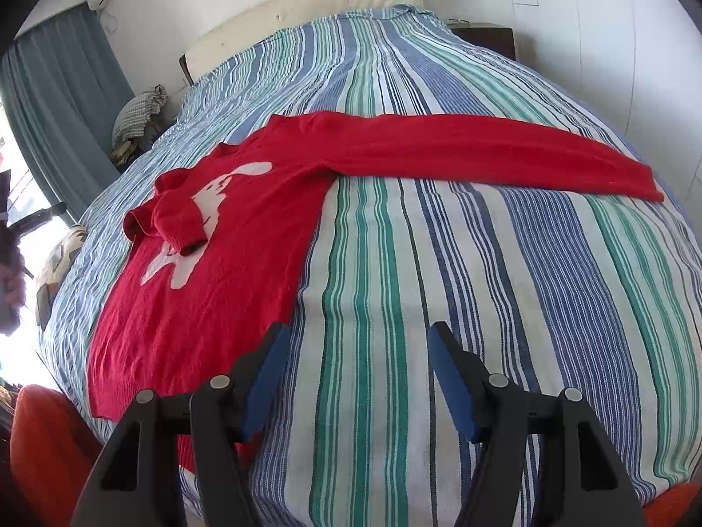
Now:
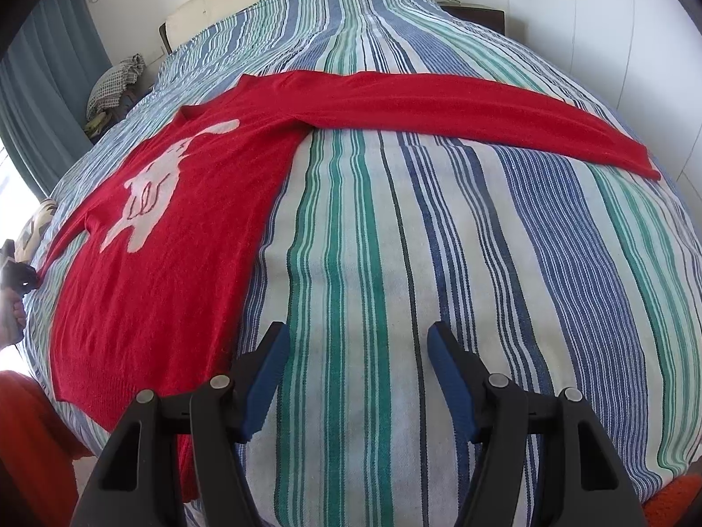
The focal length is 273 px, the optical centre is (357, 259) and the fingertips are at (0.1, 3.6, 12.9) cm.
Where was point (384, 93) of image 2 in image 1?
[403, 138]
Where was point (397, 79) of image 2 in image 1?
[414, 122]
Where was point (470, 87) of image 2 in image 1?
[482, 126]
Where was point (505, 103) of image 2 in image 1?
[513, 141]
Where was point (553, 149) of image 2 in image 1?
[558, 184]
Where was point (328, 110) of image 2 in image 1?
[353, 157]
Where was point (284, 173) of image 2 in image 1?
[316, 220]
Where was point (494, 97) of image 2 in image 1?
[504, 135]
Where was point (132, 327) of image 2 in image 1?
[180, 357]
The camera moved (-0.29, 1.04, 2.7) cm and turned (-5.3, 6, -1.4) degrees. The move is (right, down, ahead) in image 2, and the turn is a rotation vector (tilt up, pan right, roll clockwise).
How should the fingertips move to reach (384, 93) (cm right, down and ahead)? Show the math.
Same point in image 1: (403, 138)
Lens distortion: too large to triangulate
Estimated depth: about 23.3 cm
Right of the camera: about 2.6 cm
Down from the camera: about -16.5 cm
Offset = (right, down, depth) - fingertips = (2.6, -16.5, 23.3) - (0.1, 3.6, 12.9) = (2.5, -20.1, 10.4) cm
Between the fingers? no
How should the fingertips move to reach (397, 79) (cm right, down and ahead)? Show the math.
Same point in image 1: (414, 122)
Lens distortion: too large to triangulate
Estimated depth: about 24.8 cm
Right of the camera: about 4.3 cm
Down from the camera: about -19.7 cm
Offset = (right, down, depth) - fingertips = (4.3, -19.7, 24.8) - (0.1, 3.6, 12.9) = (4.2, -23.3, 11.9) cm
Between the fingers? no
